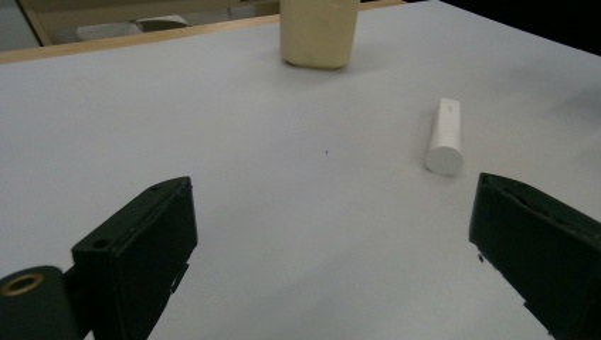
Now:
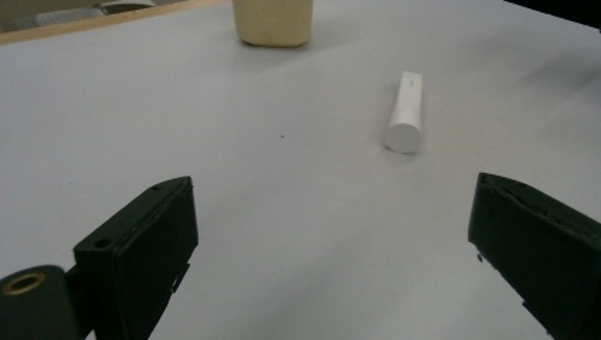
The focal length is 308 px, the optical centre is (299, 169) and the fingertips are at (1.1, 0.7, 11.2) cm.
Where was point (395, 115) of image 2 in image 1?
[435, 138]
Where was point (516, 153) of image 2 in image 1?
[552, 180]
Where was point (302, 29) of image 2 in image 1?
[343, 52]
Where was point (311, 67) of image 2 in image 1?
[350, 88]
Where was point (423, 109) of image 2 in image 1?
[462, 134]
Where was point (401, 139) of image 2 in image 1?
[443, 161]
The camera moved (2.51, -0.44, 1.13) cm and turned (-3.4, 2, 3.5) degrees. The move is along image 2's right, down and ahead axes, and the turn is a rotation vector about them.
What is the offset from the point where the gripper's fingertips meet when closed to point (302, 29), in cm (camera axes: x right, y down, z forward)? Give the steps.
Match in image 1: (343, 52)
Lens distortion: small
Without the rotation = (343, 52) rotated by (3.4, -2, -3.5) degrees = (325, 29)
Shift in x = 325 − 302 = 23 px
Pixels from centre = 325 − 299 = 26 px
Depth = (focal length × move right − pixels from centre × move ahead) / shift = (308 × 2.51 − 26 × 1.13) / 23 = (773.08 − 29.38) / 23 = 743.7 / 23 = 32.3 cm
Right of the camera = (x − centre x) × depth / focal length = (302 − 299) × 32.3 / 308 = 0.3 cm
Down from the camera = (y − centre y) × depth / focal length = (29 − 169) × 32.3 / 308 = -14.7 cm
From the fingertips = (right, down, depth) − fingertips = (0.3, -14.7, 32.3) − (1.1, 0.7, 11.2) = (-0.8, -15.4, 21.1) cm
Would closing now pinch that exact spot? no
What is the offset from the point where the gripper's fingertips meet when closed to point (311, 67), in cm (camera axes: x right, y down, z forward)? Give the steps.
Match in image 1: (350, 88)
Lens distortion: small
Without the rotation = (350, 88) rotated by (3.4, -2, -3.5) degrees = (334, 66)
Shift in x = 334 − 311 = 23 px
Pixels from centre = 334 − 299 = 35 px
Depth = (focal length × move right − pixels from centre × move ahead) / shift = (308 × 2.51 − 35 × 1.13) / 23 = (773.08 − 39.55) / 23 = 733.53 / 23 = 31.9 cm
Right of the camera = (x − centre x) × depth / focal length = (311 − 299) × 31.9 / 308 = 1.2 cm
Down from the camera = (y − centre y) × depth / focal length = (67 − 169) × 31.9 / 308 = -10.6 cm
From the fingertips = (right, down, depth) − fingertips = (1.2, -10.6, 31.9) − (1.1, 0.7, 11.2) = (0.1, -11.3, 20.7) cm
Would closing now pinch that exact spot? no
